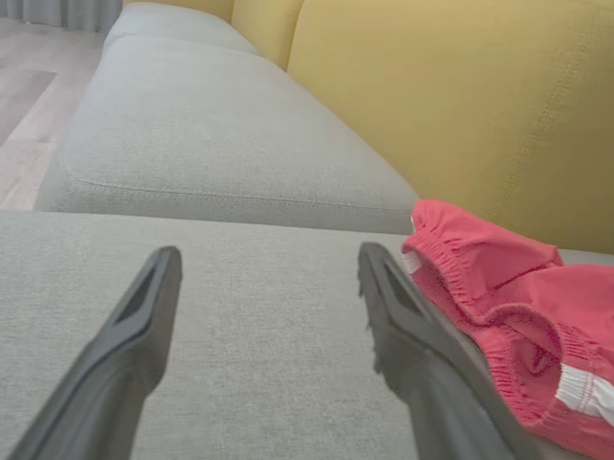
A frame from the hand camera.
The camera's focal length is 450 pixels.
**What's the distance from my viewpoint to the point at [477, 5]? A rough figure will do.**
Approximately 748 millimeters.

**Guess how far the point at [255, 196] is from the lens. A rough figure will do.**
The camera is 590 millimeters from the point at [255, 196].

**Which is at less depth: the point at [282, 304] or the point at [10, 406]?**
It's the point at [10, 406].

**When you look at this picture and think about how far things are from the camera, which would you say is nearer, the point at [596, 450] or the point at [155, 442]?**
The point at [155, 442], it seems.

**Distance of the point at [96, 291] from the lens? A rough figure will do.**
291 millimeters or so.

**Between the point at [596, 450] and the point at [155, 442], how far is it? A rough figure will do.**
I'd say 240 millimeters.

